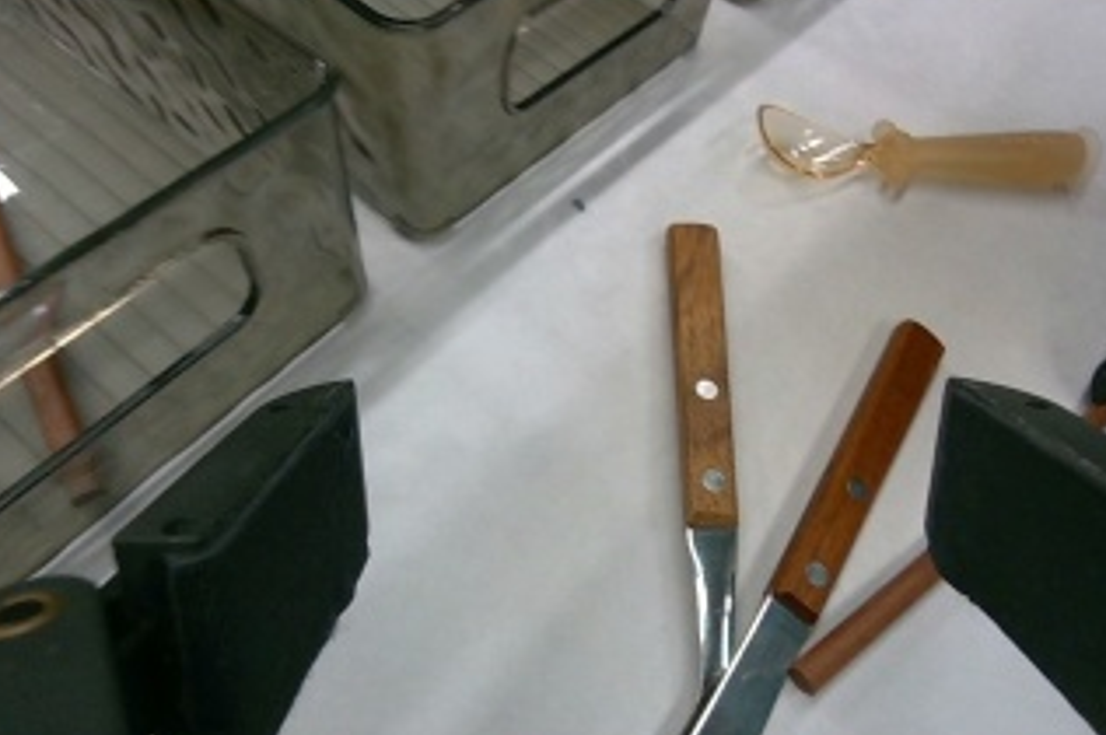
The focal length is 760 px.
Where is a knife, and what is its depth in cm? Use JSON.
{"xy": [733, 712], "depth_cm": 17.2}
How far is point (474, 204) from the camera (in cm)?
23.7
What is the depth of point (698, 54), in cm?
29.5
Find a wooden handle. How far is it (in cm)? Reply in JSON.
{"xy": [817, 551], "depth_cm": 18.8}
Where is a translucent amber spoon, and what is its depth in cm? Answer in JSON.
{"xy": [1013, 159], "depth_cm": 26.9}
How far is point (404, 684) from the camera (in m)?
0.171
